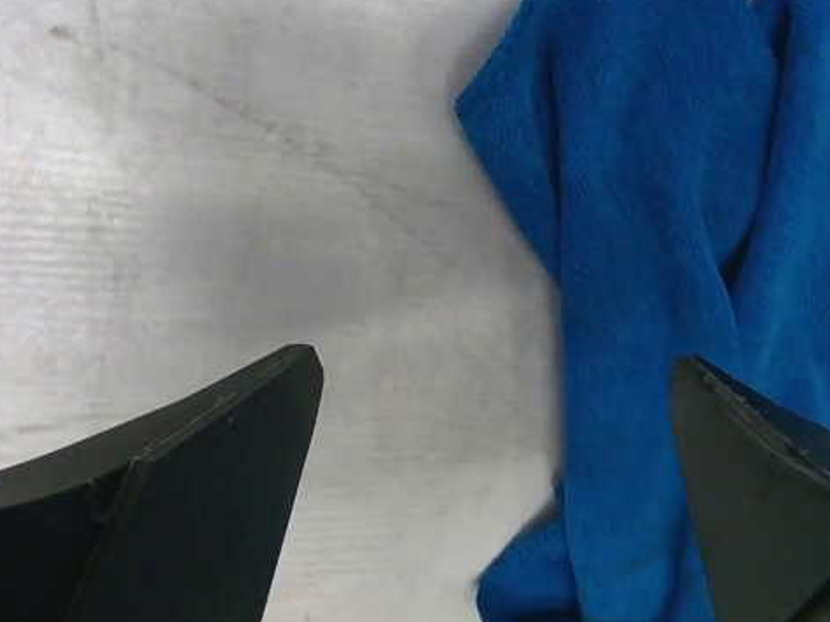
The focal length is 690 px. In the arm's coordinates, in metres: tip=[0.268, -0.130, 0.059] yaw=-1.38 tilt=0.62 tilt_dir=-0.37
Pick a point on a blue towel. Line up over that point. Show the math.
Blue towel: at (687, 145)
Going straight down, the gripper lands at: (437, 289)
Error right in the picture ≈ 0.066 m
Error up in the picture ≈ 0.039 m
Picture right, in the arm's axes = (cos(yaw), sin(yaw)) = (cos(-1.38), sin(-1.38)) = (0.190, -0.982)
Picture up, in the arm's axes = (-sin(yaw), cos(yaw)) = (0.982, 0.190)
Move = error right × picture right + error up × picture up = 0.066 × (0.190, -0.982) + 0.039 × (0.982, 0.190) = (0.051, -0.057) m
New position = tip + move = (0.268, -0.130) + (0.051, -0.057) = (0.319, -0.187) m
Distance to move = √(0.051² + (-0.057)²) = 0.076 m
Lined up to begin with (within 0.02 m)? 0.076 ≥ 0.02, so no
